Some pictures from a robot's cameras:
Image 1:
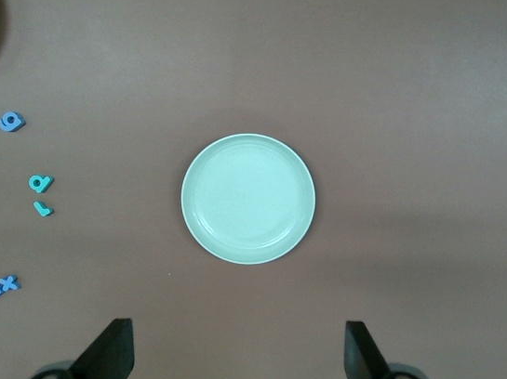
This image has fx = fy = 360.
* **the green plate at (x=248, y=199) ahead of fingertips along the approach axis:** 39.5cm
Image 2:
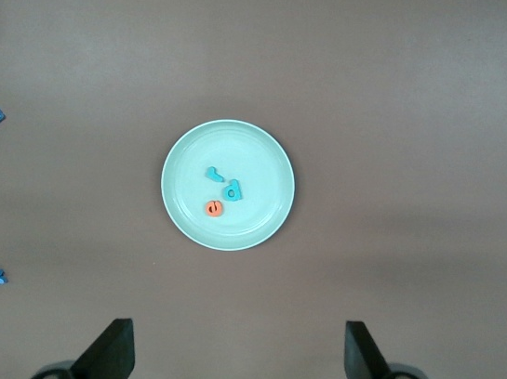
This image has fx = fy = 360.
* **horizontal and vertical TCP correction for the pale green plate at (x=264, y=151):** right by 1.2cm and up by 8.5cm
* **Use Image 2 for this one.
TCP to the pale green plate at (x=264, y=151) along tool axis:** 39.1cm
